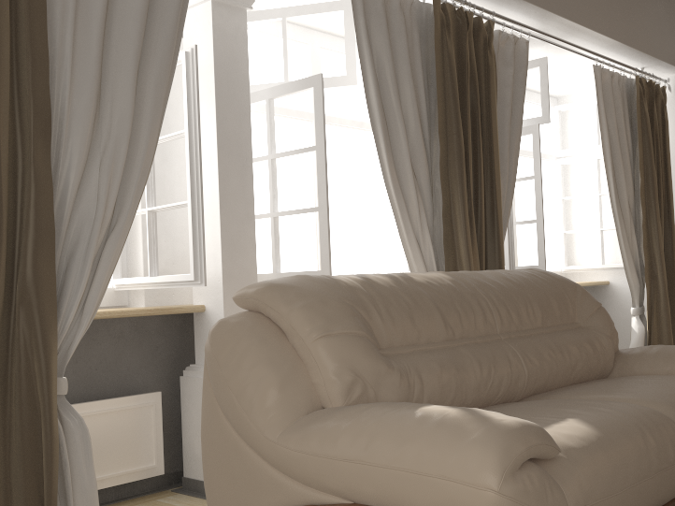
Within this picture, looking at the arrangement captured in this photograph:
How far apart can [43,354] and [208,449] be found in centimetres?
55

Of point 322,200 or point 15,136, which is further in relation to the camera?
point 322,200

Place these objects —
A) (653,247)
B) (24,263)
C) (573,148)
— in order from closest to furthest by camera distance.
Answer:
(24,263), (653,247), (573,148)

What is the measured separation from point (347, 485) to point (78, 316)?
3.62ft

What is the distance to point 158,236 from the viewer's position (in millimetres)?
3650

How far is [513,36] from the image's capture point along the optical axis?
15.2ft

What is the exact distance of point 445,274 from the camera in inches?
117

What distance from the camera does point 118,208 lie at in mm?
2710

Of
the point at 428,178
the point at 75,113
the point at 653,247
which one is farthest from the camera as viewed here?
the point at 653,247

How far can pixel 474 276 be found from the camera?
3079mm

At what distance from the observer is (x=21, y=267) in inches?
92.4

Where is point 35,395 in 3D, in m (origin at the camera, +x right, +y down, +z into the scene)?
(-0.87, 0.41, 2.36)

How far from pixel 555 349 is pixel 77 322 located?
5.48 ft

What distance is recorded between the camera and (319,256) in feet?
15.1

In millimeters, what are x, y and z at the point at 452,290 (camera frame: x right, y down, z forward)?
(386, 127, 2823)

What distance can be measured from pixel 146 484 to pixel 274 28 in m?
2.43

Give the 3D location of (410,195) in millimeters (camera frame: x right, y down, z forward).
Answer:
(337, -267, 3855)

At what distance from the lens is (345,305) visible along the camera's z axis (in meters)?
2.36

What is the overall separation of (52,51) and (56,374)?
99cm

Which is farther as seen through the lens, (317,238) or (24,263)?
(317,238)

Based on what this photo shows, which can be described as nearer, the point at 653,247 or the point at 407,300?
the point at 407,300

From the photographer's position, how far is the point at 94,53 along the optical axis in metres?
2.60

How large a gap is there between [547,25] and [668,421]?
119 inches
